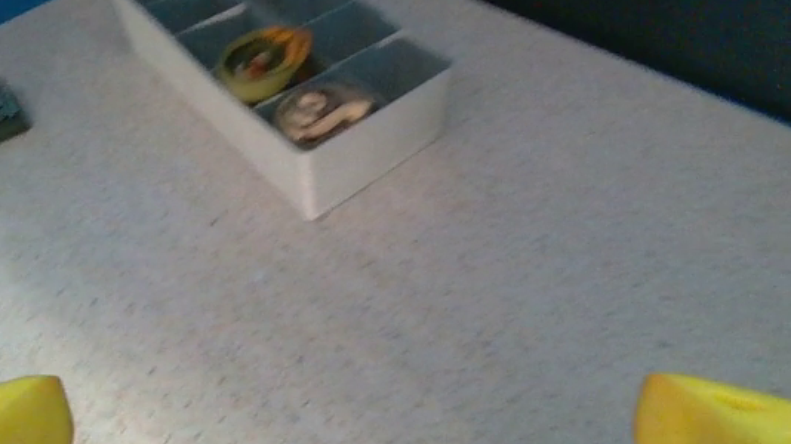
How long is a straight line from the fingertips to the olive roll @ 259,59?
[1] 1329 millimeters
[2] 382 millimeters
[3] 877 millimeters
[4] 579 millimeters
[2]
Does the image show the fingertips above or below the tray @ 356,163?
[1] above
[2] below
[2]
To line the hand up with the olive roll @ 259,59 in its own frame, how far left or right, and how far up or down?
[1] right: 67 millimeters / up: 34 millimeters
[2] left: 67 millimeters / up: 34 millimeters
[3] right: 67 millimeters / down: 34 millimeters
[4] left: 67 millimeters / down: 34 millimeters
[4]
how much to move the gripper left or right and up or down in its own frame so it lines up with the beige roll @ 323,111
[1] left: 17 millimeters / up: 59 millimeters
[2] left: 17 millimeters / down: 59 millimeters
[2]
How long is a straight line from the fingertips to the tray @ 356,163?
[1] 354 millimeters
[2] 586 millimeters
[1]
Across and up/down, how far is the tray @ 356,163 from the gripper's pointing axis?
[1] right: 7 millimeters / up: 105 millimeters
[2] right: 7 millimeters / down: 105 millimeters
[2]
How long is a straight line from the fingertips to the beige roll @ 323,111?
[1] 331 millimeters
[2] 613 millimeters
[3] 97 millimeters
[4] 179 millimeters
[1]
